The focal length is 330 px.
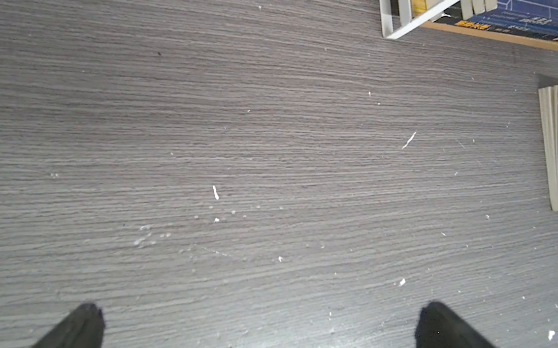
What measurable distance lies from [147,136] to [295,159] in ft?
0.369

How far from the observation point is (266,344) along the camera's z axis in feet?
0.809

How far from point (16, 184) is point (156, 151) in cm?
8.2

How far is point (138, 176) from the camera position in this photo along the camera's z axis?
21.6 cm

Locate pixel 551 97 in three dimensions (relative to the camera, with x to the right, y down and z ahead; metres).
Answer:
(0.306, -0.083, 0.386)

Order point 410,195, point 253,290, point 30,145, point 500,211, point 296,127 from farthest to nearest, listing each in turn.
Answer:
1. point 500,211
2. point 410,195
3. point 296,127
4. point 253,290
5. point 30,145

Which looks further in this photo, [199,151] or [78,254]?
[199,151]

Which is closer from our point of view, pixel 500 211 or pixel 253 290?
pixel 253 290

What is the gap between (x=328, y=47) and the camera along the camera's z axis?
0.283 m

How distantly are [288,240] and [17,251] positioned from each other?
173mm

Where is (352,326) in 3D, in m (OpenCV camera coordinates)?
(0.056, 0.109, 0.275)

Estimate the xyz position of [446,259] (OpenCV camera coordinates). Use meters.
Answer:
(0.151, 0.070, 0.320)

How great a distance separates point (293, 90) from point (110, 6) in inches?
5.79

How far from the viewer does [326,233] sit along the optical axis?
271 millimetres

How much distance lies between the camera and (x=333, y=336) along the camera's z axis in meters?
0.268

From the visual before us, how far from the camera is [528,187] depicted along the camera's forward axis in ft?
1.231

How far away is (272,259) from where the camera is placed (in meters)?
0.251

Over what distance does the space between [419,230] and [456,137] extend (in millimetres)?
99

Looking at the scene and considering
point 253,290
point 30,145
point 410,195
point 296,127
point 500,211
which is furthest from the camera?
point 500,211

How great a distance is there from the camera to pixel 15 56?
189 mm

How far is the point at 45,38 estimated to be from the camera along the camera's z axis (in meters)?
0.196

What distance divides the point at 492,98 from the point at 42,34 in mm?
416
